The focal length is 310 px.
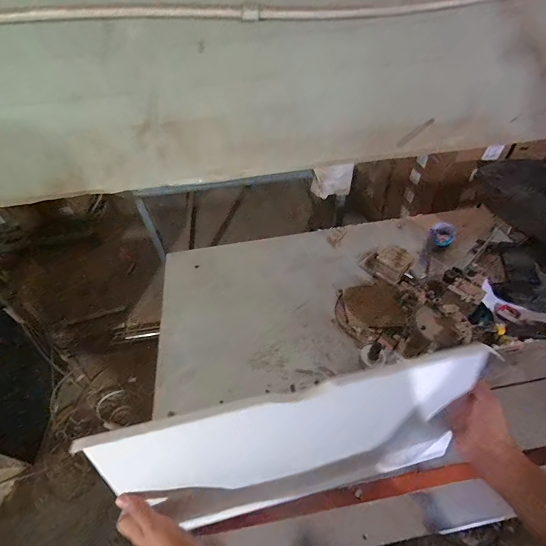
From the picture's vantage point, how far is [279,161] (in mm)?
1264

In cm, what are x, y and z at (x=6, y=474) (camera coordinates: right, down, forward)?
(-111.1, 83.9, 130.5)

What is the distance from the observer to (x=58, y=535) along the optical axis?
1306 mm

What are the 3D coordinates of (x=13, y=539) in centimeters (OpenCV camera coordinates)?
(-103.2, 105.9, 124.6)

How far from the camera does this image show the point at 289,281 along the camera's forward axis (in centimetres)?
113.6

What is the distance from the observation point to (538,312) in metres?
0.829

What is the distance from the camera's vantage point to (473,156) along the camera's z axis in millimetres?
1479

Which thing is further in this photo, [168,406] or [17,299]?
[17,299]

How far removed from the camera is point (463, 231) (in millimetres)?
1219

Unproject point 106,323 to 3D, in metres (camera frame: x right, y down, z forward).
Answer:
(-0.919, 0.278, 1.730)

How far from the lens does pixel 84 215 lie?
1711 mm

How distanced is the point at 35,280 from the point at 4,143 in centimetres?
76.8

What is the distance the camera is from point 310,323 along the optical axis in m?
0.848

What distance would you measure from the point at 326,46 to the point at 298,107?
195 mm

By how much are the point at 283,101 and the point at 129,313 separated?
4.572ft

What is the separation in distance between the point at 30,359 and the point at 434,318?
5.454ft

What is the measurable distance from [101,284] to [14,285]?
0.376 meters

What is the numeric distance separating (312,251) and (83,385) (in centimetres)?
135.4

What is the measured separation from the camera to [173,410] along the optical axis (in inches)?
28.46

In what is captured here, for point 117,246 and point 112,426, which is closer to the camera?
point 112,426

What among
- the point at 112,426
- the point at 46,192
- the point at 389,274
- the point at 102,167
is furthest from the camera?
the point at 112,426

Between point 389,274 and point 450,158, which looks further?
point 450,158

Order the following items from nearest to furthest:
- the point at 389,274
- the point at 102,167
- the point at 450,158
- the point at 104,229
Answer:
the point at 389,274
the point at 102,167
the point at 450,158
the point at 104,229
